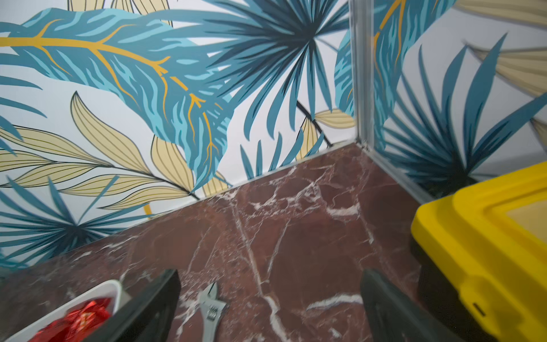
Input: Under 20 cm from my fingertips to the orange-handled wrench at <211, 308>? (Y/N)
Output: N.
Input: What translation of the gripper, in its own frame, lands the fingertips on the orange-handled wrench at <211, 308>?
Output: Left by 9.6 cm, down by 25.0 cm, forward by 12.6 cm.
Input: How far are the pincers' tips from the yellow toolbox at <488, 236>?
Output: 16.5 cm.
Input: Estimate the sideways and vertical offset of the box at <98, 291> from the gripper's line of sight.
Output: Left by 32.0 cm, down by 26.4 cm.
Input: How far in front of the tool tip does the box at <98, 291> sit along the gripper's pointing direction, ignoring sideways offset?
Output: 15.9 cm.
